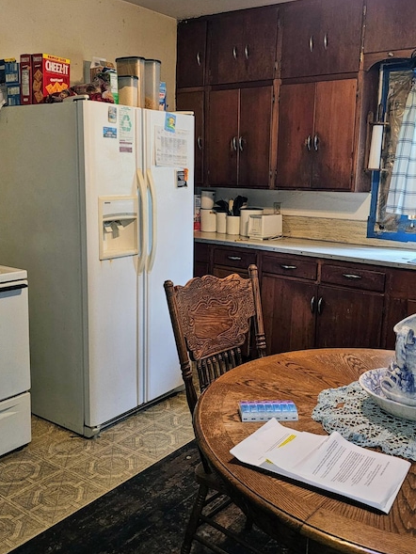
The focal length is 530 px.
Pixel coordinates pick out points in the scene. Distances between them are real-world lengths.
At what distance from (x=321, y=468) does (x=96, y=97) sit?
215 cm

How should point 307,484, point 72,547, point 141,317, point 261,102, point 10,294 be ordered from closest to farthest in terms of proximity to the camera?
point 307,484 < point 72,547 < point 10,294 < point 141,317 < point 261,102

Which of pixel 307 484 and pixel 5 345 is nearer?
pixel 307 484

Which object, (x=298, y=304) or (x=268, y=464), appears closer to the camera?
(x=268, y=464)

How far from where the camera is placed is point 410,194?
340 cm

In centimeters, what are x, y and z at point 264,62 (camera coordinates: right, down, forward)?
(40, -149, 359)

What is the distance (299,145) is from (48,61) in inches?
66.7

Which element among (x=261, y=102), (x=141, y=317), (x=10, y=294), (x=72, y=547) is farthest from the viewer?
(x=261, y=102)

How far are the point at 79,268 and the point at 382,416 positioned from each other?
1722 mm

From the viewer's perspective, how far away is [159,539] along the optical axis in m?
2.00

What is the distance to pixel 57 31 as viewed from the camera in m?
3.18

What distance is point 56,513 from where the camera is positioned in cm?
214

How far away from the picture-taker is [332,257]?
10.4ft

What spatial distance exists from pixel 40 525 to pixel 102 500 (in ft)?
0.85

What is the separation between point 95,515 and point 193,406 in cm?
79

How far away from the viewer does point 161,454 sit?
259 centimetres

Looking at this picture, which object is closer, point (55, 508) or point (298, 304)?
point (55, 508)

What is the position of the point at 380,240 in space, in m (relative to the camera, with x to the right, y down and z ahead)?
(1.19, -0.25, 3.59)

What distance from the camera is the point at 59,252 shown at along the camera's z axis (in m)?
2.67

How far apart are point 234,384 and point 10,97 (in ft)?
6.86

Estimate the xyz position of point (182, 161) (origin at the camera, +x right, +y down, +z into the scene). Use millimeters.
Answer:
(-147, -665, 3001)

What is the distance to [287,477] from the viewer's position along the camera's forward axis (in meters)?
1.06

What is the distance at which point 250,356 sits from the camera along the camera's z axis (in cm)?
375
